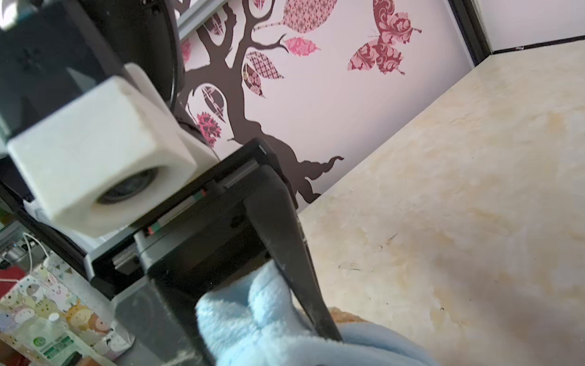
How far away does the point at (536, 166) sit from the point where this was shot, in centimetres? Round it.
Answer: Roughly 39 cm.
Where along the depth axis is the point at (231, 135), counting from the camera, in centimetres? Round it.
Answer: Roughly 73 cm.
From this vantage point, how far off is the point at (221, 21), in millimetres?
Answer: Roughly 680 mm.
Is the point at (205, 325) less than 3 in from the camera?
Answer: No.
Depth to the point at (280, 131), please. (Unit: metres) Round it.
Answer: Roughly 0.75 m.
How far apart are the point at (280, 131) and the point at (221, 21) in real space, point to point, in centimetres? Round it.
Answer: Roughly 25 cm.
